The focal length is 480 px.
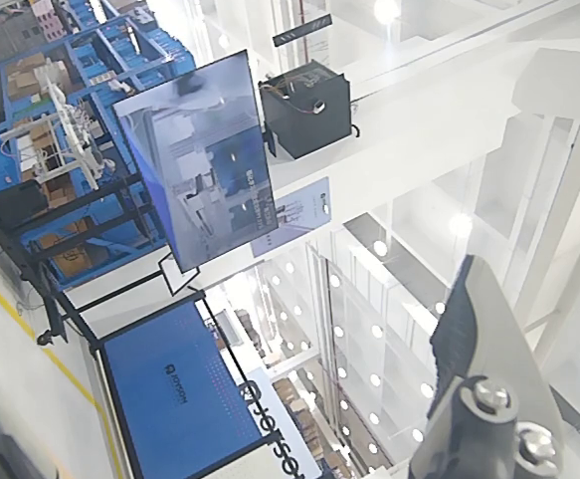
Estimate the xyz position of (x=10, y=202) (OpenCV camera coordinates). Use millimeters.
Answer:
(-1605, -213, 2555)

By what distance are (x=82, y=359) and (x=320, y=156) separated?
275.7 cm

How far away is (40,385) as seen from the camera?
2.604 meters

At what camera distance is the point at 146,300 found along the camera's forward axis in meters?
4.230

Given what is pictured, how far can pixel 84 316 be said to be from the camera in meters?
3.980

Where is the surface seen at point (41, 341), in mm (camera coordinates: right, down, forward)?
(-1592, 654, 2872)

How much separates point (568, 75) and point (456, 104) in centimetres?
119.0

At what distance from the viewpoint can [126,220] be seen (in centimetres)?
308.9

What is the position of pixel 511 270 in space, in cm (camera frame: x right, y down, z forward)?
(360.3, 50.5, 819.0)

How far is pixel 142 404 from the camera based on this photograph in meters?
3.807

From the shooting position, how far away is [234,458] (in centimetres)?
334.9

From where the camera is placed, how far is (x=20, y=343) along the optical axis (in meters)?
2.605

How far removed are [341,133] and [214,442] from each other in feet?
9.433

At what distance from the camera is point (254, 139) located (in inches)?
122.02

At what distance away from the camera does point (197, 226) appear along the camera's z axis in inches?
130.05
